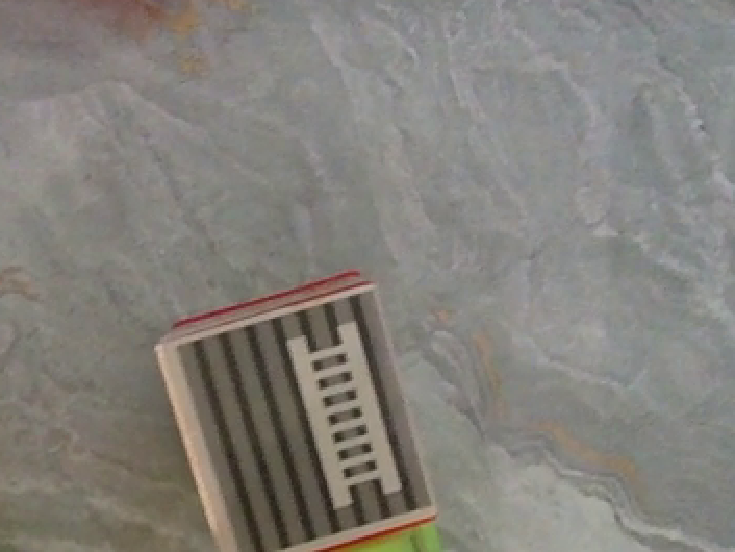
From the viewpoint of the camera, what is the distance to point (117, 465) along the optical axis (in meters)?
0.125

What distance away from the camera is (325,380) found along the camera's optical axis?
9.2cm

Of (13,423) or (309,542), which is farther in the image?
(13,423)

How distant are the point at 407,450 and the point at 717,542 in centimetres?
7.2

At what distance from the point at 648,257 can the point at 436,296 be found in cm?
3.5

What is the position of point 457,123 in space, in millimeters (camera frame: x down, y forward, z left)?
(-23, 131, -14)

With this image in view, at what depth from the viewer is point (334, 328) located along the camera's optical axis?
0.303 ft

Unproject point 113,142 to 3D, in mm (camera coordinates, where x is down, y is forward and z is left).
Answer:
(-20, 125, 39)

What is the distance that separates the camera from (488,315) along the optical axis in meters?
0.131

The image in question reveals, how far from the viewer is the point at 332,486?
0.092 meters

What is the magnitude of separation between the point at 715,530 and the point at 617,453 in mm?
22

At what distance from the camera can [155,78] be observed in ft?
0.413

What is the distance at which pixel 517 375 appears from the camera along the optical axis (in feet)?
0.431

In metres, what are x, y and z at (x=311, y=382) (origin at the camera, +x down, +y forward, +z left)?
(0.012, 0.092, 0.006)

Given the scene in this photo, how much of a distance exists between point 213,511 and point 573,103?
85 millimetres

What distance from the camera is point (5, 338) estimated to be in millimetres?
123

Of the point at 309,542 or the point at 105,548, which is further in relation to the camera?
the point at 105,548

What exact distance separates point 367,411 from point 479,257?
4.6cm

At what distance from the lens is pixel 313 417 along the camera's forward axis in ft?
0.301

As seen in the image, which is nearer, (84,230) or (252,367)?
(252,367)

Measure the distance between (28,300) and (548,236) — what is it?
0.270 feet
